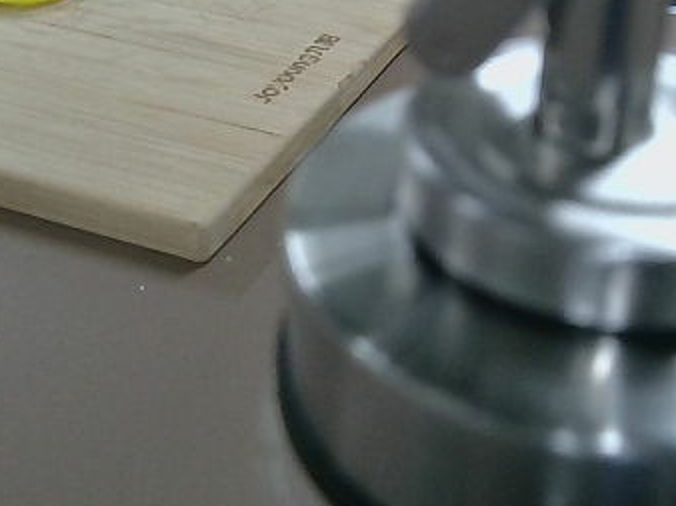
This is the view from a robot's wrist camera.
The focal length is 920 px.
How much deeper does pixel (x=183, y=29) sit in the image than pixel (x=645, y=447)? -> About 30.9 centimetres further away.
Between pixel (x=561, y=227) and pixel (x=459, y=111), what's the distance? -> They're about 3.0 centimetres apart.
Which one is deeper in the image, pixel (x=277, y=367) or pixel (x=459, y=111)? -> Pixel (x=277, y=367).
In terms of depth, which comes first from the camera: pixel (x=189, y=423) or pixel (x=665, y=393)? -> Pixel (x=665, y=393) is closer to the camera.
